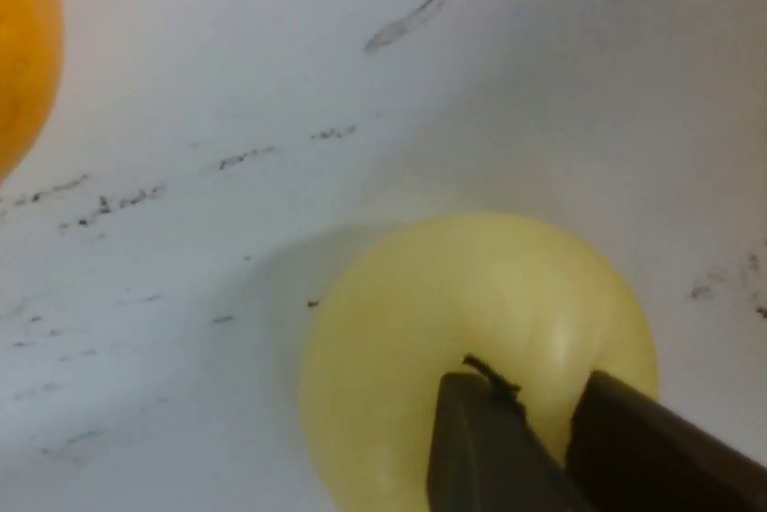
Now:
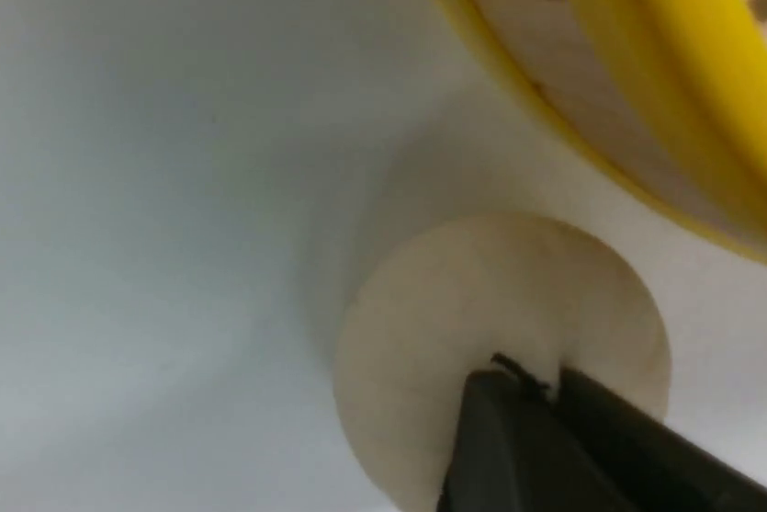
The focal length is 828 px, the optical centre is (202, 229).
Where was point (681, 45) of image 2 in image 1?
out of view
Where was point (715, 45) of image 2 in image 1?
out of view
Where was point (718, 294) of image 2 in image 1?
out of view
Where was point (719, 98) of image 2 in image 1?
out of view
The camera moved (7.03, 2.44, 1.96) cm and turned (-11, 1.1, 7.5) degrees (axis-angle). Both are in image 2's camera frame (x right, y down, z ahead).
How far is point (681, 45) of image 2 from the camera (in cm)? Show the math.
Same point in image 1: out of view, so can't triangulate
Depth by eye ~ 7.2 cm
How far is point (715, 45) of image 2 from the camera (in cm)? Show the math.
Same point in image 1: out of view, so can't triangulate
Depth by eye ~ 7.1 cm
